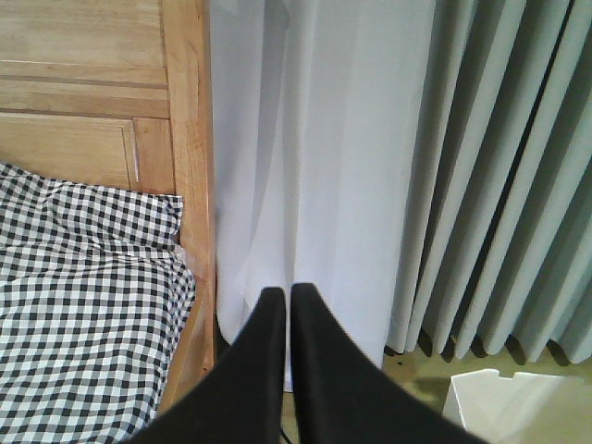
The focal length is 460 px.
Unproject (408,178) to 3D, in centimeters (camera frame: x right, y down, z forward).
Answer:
(24.8, -5.0, 93.2)

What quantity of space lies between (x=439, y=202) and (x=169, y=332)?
0.69 meters

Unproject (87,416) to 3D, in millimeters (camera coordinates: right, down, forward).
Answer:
(-241, 259, 562)

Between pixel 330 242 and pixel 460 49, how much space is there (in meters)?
0.46

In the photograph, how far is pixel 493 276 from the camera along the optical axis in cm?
116.6

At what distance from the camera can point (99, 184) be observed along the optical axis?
0.86 metres

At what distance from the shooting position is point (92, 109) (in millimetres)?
793

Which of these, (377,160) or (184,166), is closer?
(184,166)

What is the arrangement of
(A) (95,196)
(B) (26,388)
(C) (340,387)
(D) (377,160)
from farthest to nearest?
(D) (377,160)
(A) (95,196)
(B) (26,388)
(C) (340,387)

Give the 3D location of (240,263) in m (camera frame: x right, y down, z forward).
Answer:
(-0.102, 0.132, 1.013)

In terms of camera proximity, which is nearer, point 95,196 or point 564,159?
point 95,196

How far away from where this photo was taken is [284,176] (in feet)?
3.05

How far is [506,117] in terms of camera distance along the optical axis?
3.255ft

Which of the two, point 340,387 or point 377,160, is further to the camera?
point 377,160

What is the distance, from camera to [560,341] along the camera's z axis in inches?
52.95

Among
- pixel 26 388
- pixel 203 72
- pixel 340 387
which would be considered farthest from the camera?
pixel 203 72

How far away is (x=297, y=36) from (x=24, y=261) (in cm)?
57.8

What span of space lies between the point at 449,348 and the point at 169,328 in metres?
0.95

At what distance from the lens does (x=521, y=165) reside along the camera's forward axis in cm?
101.0

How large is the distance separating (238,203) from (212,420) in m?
0.92

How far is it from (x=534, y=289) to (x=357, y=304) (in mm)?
566

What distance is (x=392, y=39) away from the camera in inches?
32.67

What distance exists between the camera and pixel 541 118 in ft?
3.14
